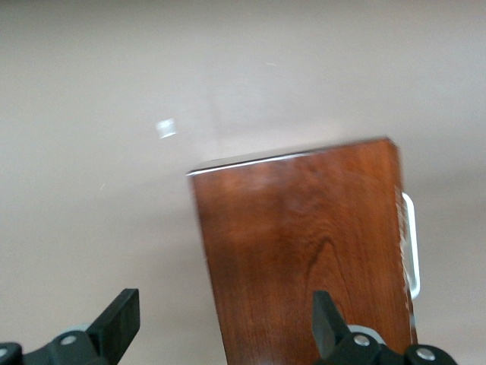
How far ahead, along the approach direction, is the box at 303,258 from the gripper fingers? Give it in meters. No need to be exact.
0.21 m
On which side, left or right, of the fingers is the box at 303,258?
right
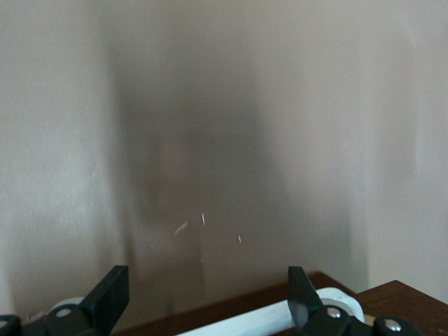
How far ahead, along the approach direction, is the white handle at 266,319 from the gripper fingers? Give it in meters. No need to be exact.
0.02 m
On which side, left or right, of the fingers is the white handle at 266,319?
right
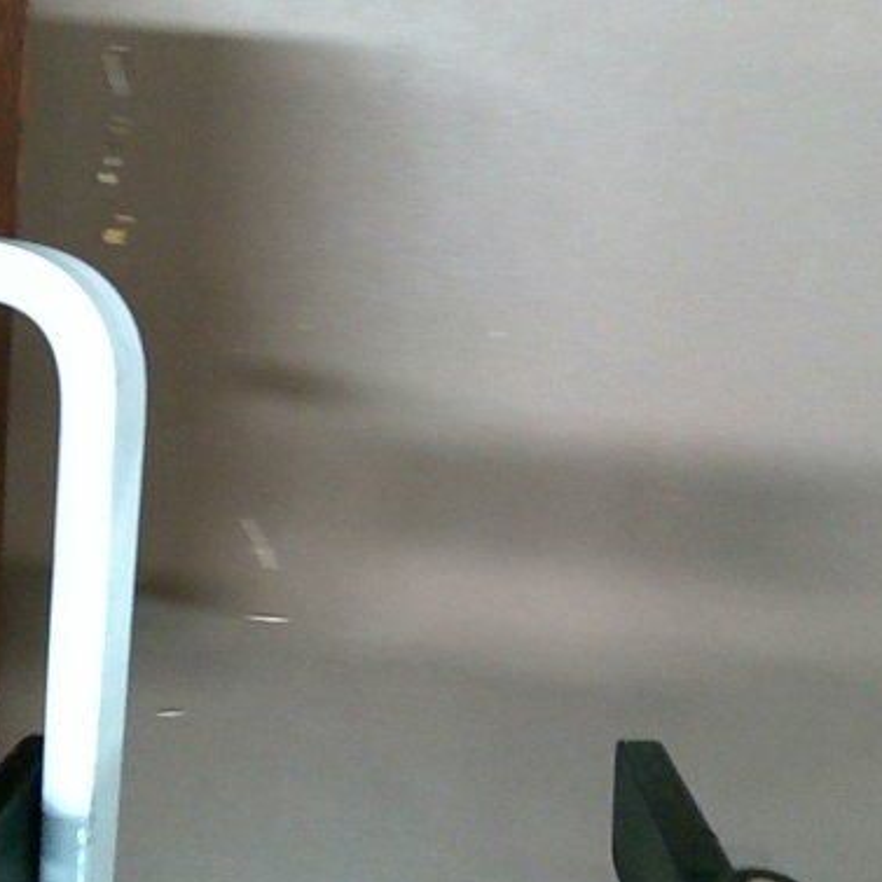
On which side, left or right, of the fingers is the handle at 94,548?
left
